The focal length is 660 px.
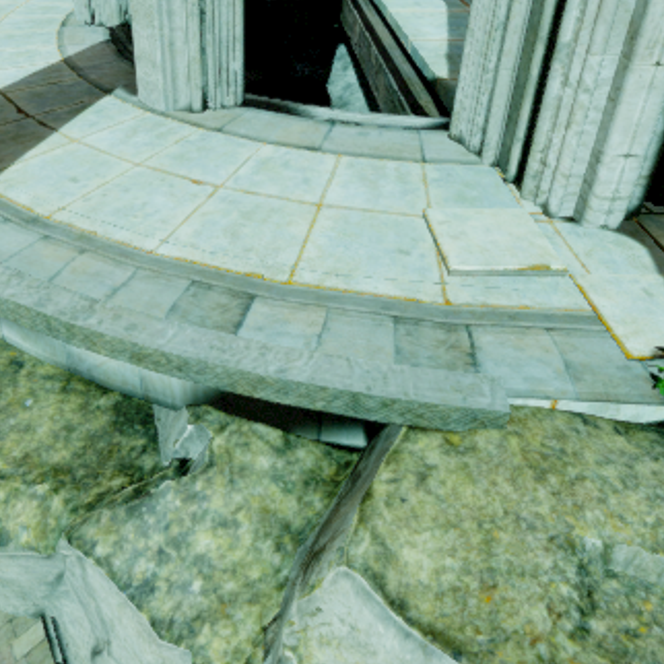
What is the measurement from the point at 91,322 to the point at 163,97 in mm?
3433

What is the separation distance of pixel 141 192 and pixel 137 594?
9.61ft

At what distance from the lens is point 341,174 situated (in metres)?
5.59

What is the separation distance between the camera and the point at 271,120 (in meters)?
6.38

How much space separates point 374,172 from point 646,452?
3.04 meters

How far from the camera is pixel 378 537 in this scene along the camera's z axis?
129 inches

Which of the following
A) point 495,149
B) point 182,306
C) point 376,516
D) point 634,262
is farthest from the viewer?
point 495,149

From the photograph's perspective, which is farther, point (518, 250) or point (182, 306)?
point (518, 250)

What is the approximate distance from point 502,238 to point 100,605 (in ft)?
11.4

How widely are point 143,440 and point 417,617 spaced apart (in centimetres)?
218

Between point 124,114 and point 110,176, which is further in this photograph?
point 124,114

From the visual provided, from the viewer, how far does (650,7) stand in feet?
13.5

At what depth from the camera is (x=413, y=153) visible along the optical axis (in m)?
5.98

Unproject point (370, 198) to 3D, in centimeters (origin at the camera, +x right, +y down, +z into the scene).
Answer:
(29, -109, 530)

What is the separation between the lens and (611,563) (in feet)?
10.6

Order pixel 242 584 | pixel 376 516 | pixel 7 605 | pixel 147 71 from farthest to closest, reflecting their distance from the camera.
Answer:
pixel 147 71 > pixel 7 605 > pixel 242 584 > pixel 376 516

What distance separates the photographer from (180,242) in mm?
4642

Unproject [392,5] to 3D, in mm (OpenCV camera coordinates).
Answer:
(1023, -5450, 10416)

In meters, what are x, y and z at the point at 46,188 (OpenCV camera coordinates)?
(-2.36, -1.18, 5.08)

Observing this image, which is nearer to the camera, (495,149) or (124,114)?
(495,149)

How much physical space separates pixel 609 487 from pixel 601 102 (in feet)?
8.86

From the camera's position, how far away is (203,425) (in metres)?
4.14

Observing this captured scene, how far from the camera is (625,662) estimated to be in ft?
9.67
